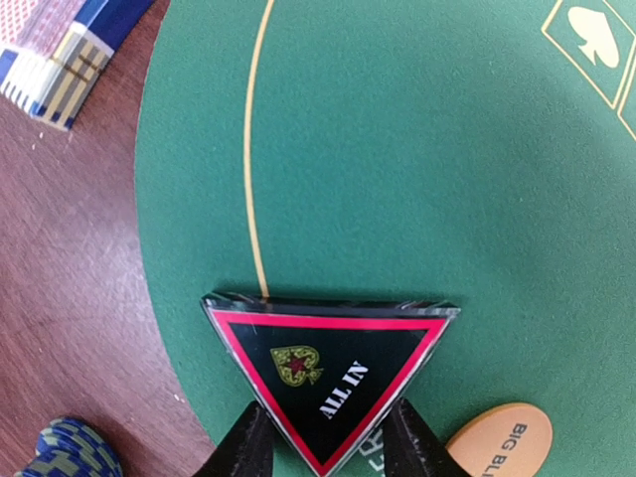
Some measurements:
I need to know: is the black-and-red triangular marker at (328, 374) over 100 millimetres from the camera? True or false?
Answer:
False.
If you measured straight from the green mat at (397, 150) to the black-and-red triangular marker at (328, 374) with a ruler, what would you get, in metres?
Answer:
0.063 metres.
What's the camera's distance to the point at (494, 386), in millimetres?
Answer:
94 millimetres.
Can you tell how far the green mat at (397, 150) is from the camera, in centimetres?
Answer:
9.1 centimetres.
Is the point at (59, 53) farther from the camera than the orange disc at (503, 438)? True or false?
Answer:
False.
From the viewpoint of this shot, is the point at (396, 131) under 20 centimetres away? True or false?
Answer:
True.
